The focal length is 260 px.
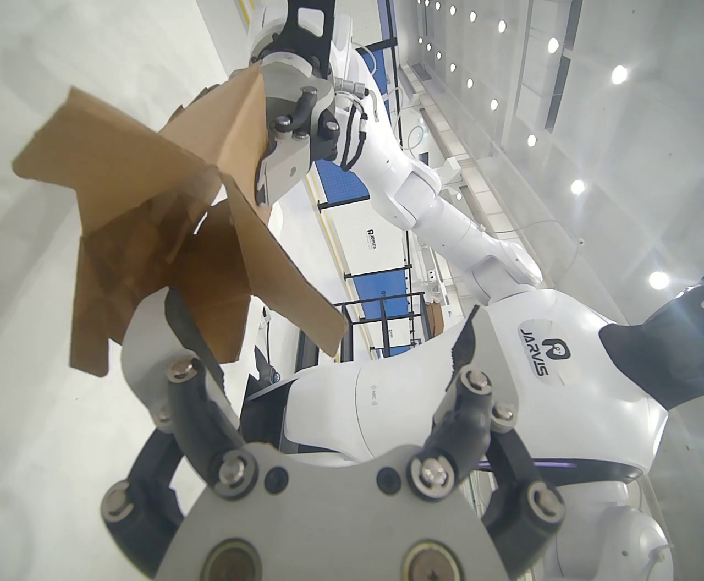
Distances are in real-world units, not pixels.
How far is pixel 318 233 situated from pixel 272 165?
3.481m

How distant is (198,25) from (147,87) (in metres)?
0.228

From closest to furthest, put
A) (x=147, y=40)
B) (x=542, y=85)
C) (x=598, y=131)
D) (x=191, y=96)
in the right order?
(x=147, y=40), (x=191, y=96), (x=598, y=131), (x=542, y=85)

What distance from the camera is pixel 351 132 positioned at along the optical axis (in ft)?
0.777

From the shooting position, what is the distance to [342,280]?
14.142 feet

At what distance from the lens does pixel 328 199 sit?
3.573m

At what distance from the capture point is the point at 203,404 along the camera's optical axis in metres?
0.075

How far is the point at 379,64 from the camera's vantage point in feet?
7.756

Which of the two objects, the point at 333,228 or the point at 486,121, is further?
the point at 486,121

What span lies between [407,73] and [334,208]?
4.512m

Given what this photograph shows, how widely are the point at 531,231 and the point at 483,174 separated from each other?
1.680 metres

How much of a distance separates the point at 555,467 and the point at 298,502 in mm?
435

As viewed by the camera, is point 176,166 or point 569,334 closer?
point 176,166

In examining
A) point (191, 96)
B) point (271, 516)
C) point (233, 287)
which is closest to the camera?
point (271, 516)

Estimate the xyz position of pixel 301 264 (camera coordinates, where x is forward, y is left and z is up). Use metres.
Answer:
(2.713, 0.357, 0.316)

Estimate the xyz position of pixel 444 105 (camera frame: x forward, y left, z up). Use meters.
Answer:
(5.758, -2.453, 4.283)

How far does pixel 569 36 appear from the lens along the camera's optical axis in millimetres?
2931

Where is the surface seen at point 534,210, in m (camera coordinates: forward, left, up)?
(4.284, -3.331, 1.425)

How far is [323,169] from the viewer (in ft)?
10.848

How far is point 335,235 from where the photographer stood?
13.030 feet

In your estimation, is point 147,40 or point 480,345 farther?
point 147,40

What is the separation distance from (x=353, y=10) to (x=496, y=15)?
374.0 centimetres

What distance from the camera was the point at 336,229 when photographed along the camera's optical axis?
3910 mm
